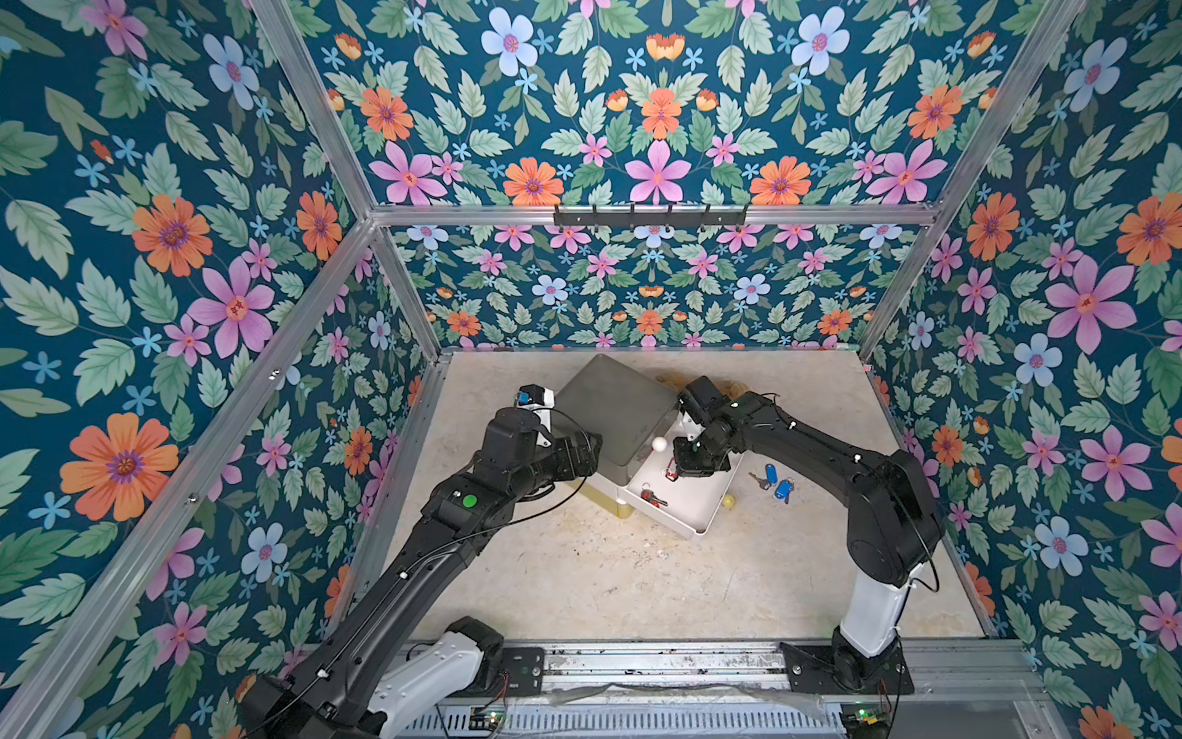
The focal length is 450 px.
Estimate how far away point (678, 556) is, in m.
0.881
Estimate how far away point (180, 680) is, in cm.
57.2
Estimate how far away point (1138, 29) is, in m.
0.601
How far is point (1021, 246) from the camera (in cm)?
78.6
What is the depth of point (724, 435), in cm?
66.0
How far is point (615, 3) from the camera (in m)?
0.691
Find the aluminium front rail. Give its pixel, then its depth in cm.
(607, 688), 73.8 cm
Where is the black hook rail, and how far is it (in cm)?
(631, 217), 94.2 cm
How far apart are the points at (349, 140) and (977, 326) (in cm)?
125.7
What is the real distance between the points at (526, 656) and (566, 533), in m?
0.225
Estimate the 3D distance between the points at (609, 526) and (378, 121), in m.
0.880
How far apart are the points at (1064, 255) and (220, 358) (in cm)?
126.4
